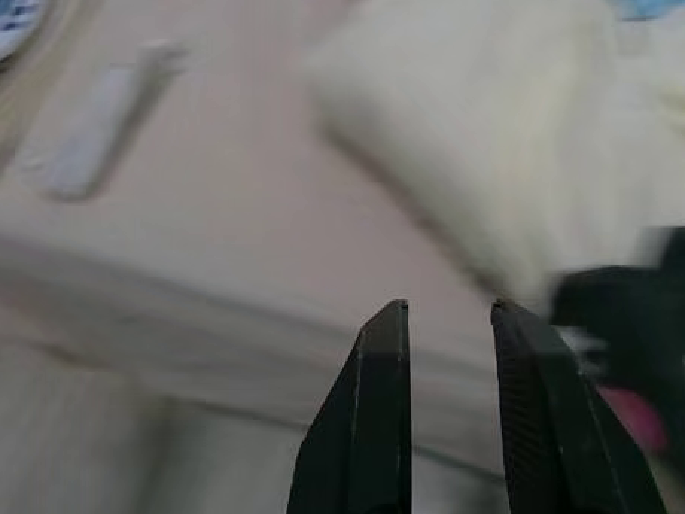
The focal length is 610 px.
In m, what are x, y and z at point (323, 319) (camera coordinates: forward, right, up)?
(0.237, -0.007, -0.025)

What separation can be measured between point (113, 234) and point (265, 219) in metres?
0.069

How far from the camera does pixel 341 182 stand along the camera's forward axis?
0.259 metres

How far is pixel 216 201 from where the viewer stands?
0.270m

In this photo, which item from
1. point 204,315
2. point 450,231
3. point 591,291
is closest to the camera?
point 591,291

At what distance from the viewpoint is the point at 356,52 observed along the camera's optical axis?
0.735 ft

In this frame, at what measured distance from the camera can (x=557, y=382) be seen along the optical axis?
0.078m

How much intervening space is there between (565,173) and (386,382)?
12.5 centimetres

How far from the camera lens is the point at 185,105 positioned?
30.0 cm

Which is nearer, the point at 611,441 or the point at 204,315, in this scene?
the point at 611,441

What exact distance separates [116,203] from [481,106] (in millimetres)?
171

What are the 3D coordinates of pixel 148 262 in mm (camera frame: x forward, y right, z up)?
(264, -82, -3)

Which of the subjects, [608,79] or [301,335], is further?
[301,335]

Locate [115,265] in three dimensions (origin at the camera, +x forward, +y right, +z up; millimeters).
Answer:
(269, -97, -4)

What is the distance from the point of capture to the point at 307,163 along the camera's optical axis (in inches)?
10.57

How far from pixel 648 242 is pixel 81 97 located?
0.275m

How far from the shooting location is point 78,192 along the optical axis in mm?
282

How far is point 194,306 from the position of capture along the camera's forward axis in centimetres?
26.6

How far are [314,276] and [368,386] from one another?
0.164 meters

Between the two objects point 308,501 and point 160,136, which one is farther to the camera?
point 160,136

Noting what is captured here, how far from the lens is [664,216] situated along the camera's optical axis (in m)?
0.163

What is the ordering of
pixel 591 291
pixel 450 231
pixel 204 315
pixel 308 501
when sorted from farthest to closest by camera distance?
pixel 204 315 → pixel 450 231 → pixel 591 291 → pixel 308 501

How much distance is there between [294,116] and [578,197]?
0.148m
